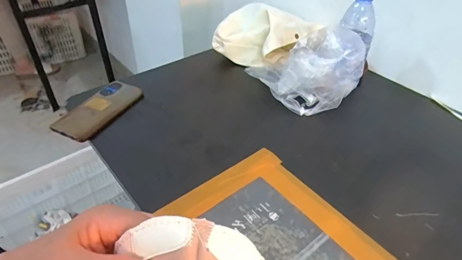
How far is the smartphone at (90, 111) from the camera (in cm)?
60.2
